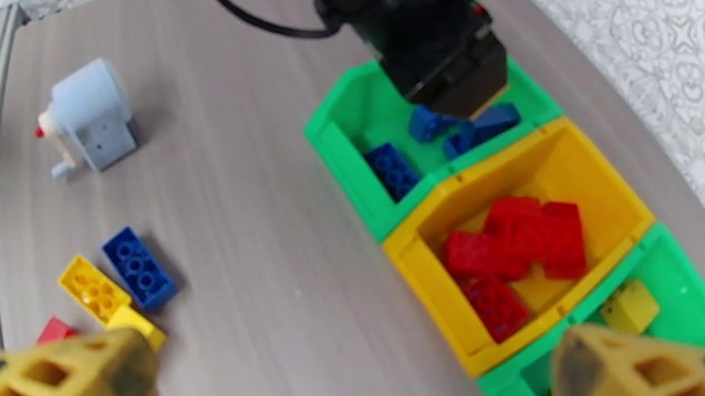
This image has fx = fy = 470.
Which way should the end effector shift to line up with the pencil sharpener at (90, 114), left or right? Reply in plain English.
From what I can see, left.
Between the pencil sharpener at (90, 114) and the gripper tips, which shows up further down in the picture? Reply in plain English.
The gripper tips are further down in the picture.
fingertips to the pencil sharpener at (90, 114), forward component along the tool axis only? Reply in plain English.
It's 24.5 centimeters.
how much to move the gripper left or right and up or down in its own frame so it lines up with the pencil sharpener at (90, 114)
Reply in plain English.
It's 22.4 centimeters left and 5.3 centimeters down.
